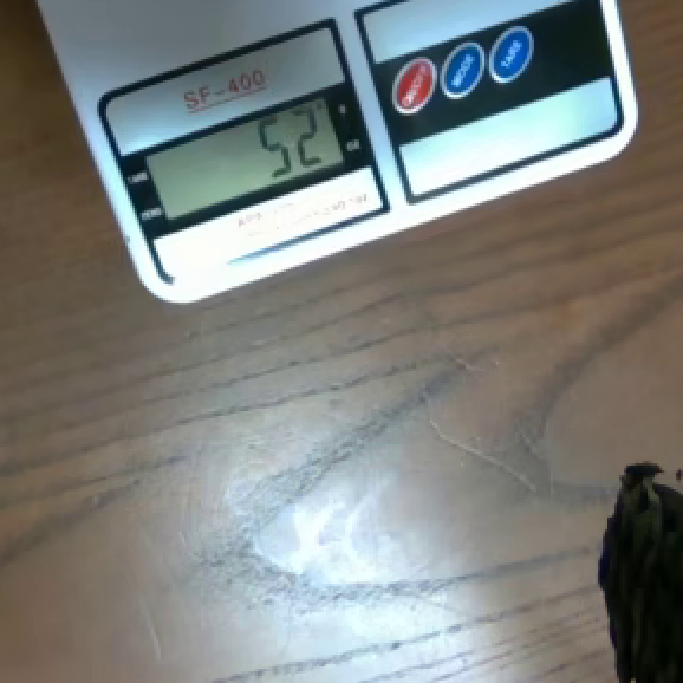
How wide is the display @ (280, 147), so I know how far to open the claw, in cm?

1.9

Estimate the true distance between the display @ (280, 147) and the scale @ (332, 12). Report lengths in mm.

38

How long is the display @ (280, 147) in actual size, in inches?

2.0

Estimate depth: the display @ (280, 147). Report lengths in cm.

21.1

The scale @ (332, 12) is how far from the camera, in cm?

20.5

